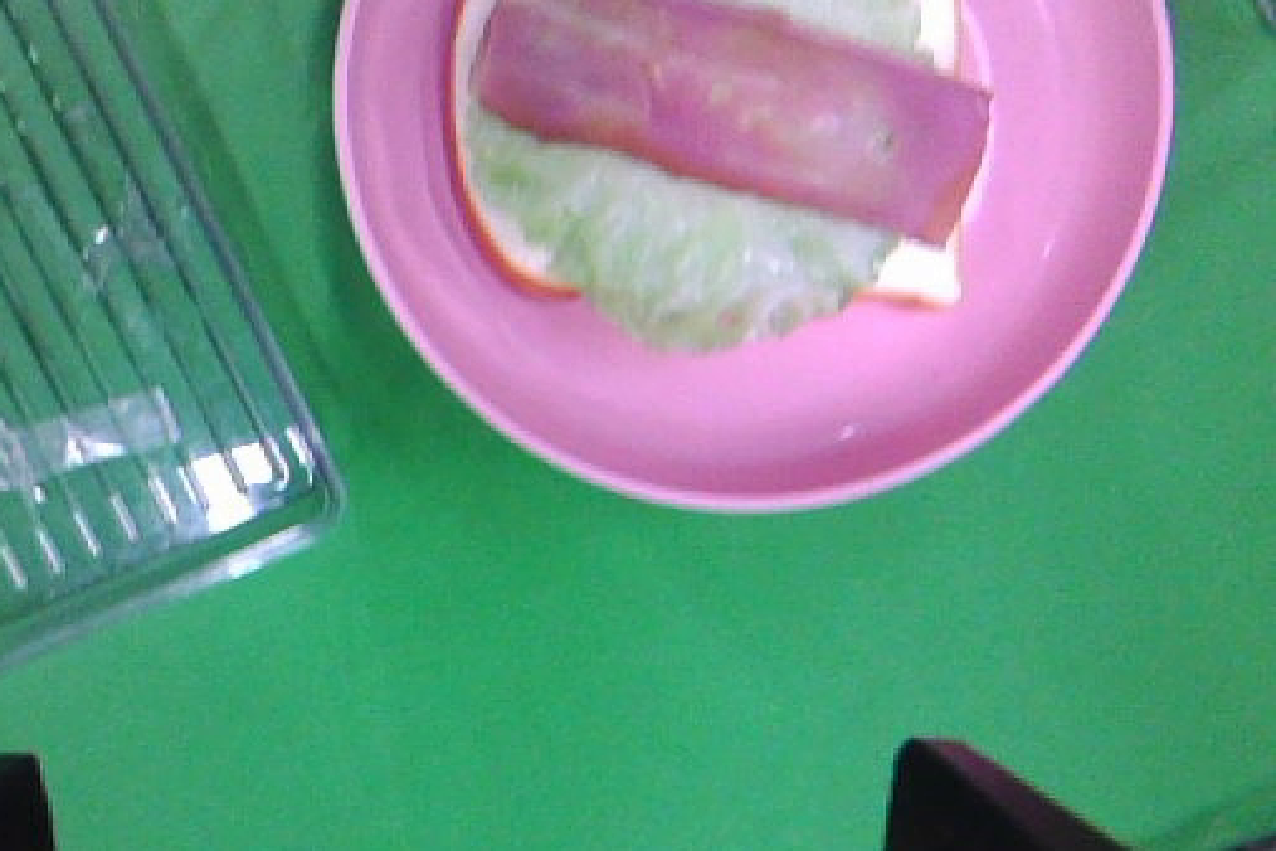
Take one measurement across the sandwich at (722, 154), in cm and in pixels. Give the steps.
Actual span ≈ 13.2 cm
Edge pixels: (454, 154), (982, 154)
Apparent span = 982 − 454 = 528 px
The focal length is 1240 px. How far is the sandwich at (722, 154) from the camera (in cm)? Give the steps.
Distance from the camera = focal length × actual span / apparent span = 1240 × 13.2 / 528 = 31.0 cm
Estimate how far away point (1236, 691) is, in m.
0.370
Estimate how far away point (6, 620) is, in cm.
34.5
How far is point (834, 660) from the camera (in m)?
0.361
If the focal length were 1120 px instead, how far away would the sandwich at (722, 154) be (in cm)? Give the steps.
Distance from the camera = focal length × actual span / apparent span = 1120 × 13.2 / 528 = 28.0 cm
